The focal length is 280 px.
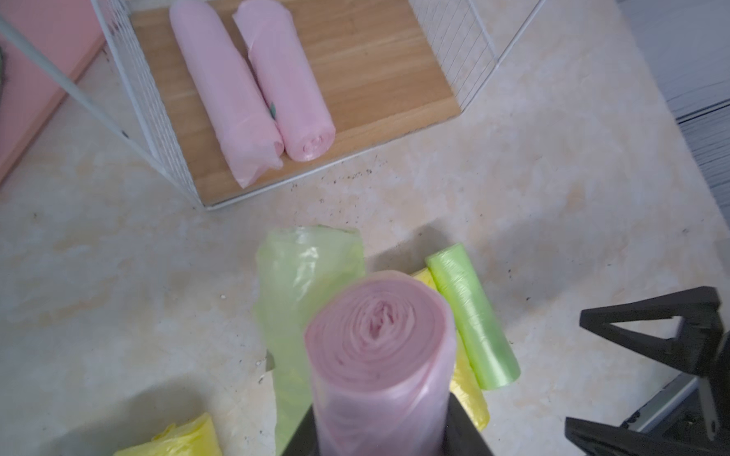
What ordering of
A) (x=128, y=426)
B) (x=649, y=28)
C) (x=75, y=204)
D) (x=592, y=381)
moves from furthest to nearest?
(x=649, y=28), (x=592, y=381), (x=75, y=204), (x=128, y=426)

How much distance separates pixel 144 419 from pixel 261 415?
0.286 feet

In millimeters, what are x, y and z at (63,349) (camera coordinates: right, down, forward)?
(-232, 88, 221)

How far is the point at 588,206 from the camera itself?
345 millimetres

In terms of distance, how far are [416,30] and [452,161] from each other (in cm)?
14.8

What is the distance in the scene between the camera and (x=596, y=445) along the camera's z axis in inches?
5.62

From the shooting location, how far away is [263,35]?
24.5 centimetres

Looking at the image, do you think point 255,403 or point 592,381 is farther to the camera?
point 592,381

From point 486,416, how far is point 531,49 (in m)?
0.427

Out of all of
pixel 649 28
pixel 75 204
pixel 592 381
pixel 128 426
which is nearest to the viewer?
pixel 128 426

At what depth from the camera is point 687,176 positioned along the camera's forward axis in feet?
1.290

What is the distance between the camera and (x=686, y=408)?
0.294m

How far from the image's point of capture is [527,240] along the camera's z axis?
0.317m

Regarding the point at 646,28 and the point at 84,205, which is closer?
the point at 84,205

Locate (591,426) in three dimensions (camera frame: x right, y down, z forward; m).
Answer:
(0.129, 0.106, 0.146)

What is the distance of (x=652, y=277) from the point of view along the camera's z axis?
343 millimetres

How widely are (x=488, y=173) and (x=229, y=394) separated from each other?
33.6 centimetres

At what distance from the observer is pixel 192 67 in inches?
9.33

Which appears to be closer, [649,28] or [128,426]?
[128,426]

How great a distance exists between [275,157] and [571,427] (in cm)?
26.6

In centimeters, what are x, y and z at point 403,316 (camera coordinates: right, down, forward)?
(1.0, 2.2, 7.0)

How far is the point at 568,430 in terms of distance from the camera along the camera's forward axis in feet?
0.504

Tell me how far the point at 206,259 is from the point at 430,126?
0.262m
